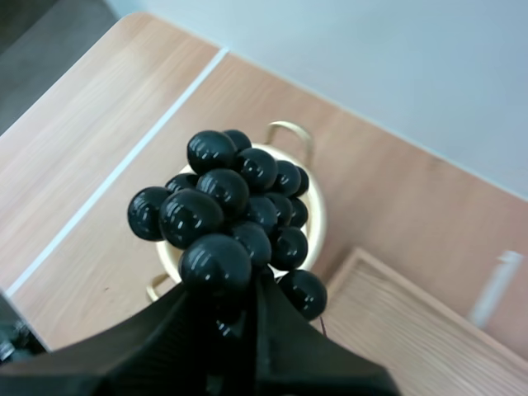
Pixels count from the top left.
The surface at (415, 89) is 3.3 inches above the work surface.
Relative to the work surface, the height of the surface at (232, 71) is 0.0 inches.
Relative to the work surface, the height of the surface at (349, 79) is 2.2 inches.
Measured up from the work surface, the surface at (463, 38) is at 6.2 inches.
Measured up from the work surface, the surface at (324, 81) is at 1.3 inches.
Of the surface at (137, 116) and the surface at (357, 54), the surface at (357, 54) is higher.
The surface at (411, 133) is 0.6 inches above the work surface.
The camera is 14.1 inches above the work surface.
